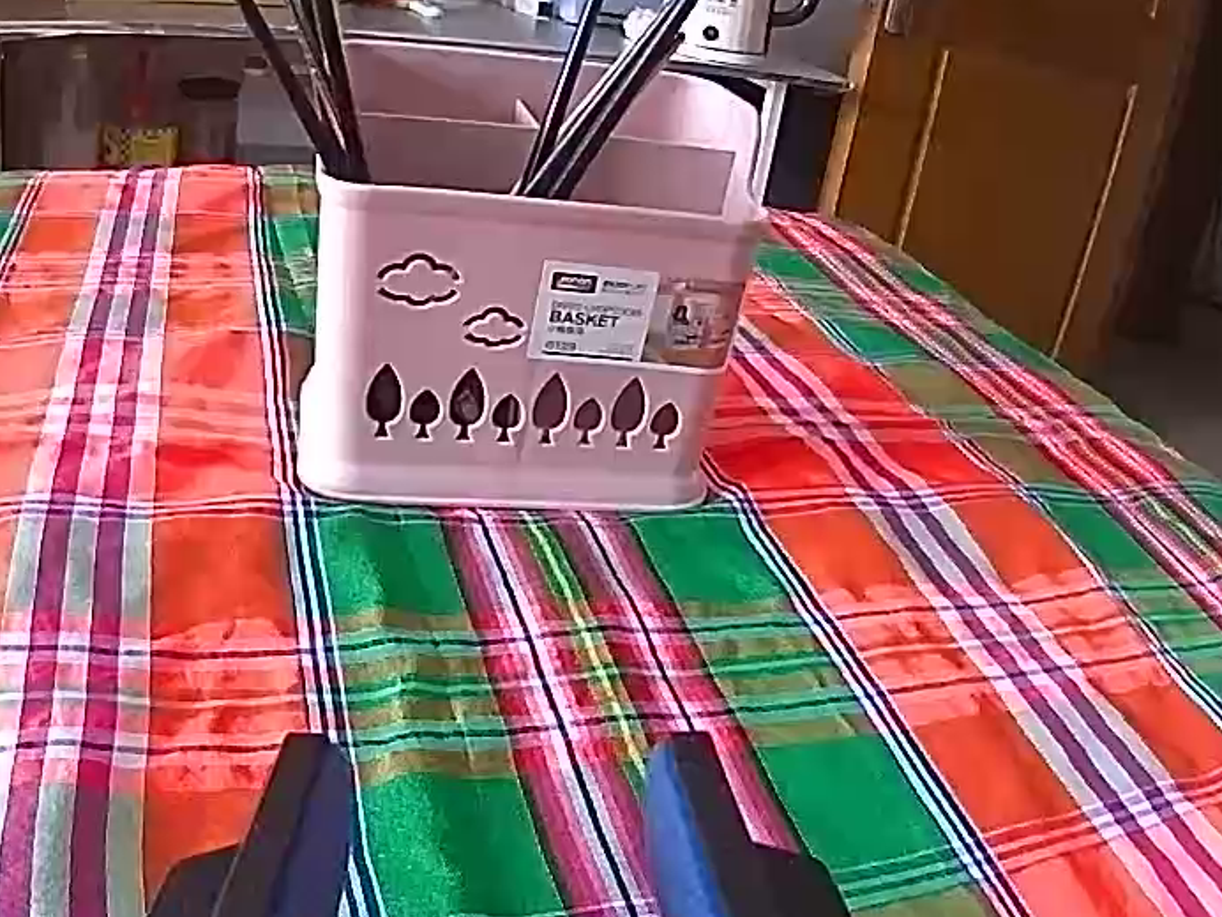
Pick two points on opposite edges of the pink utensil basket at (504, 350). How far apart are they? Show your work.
Physical size ≈ 13.8 cm
Edge pixels: (319, 266), (739, 306)
Apparent size = sqrt((739 - 319)^2 + (306 - 266)^2) = 422 px
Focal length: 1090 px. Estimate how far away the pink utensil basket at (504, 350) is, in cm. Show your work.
Distance from the camera = focal length * physical size / apparent size = 1090 * 13.8 / 422 = 35.6 cm
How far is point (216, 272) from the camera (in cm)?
51.8
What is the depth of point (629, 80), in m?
0.305
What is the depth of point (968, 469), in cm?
44.5
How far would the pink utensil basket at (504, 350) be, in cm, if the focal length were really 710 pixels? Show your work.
Distance from the camera = focal length * physical size / apparent size = 710 * 13.8 / 422 = 23.2 cm
